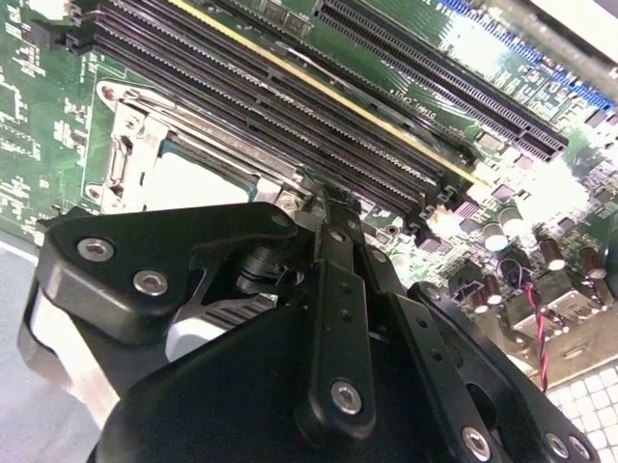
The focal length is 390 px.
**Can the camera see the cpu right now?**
yes

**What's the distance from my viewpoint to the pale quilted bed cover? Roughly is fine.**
not in frame

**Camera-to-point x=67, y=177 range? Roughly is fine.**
about 7 inches

